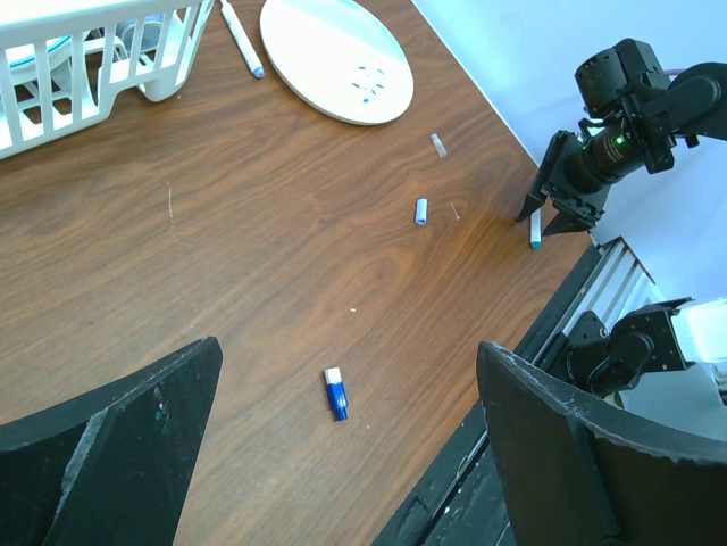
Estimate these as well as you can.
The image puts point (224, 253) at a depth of 15.6 in.
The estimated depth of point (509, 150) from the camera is 26.8 in.
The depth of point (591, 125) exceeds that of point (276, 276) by 3.9 in.
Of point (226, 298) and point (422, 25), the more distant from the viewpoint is point (422, 25).
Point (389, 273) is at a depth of 18.9 in.
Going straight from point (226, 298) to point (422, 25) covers 21.6 in.
